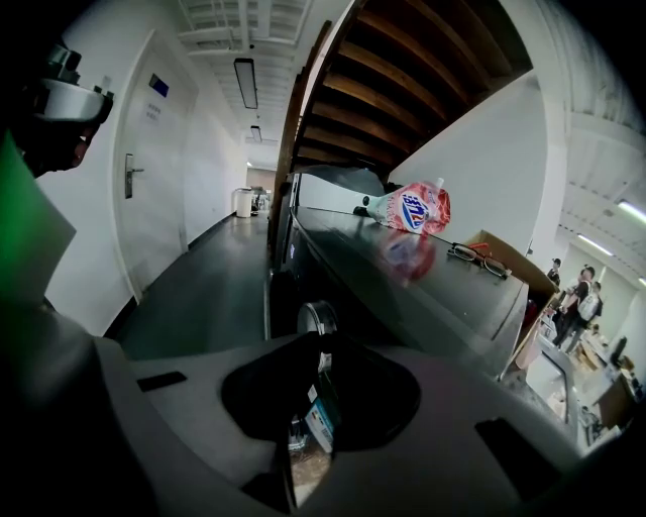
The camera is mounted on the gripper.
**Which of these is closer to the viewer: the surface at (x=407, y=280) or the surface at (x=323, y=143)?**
the surface at (x=407, y=280)

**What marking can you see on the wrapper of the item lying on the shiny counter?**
It has a blue patch with white lettering on it.

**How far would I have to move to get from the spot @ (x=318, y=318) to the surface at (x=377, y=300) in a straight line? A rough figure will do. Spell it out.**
five centimetres

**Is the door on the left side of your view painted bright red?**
No, it's white.

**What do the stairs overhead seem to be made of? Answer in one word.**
Wood

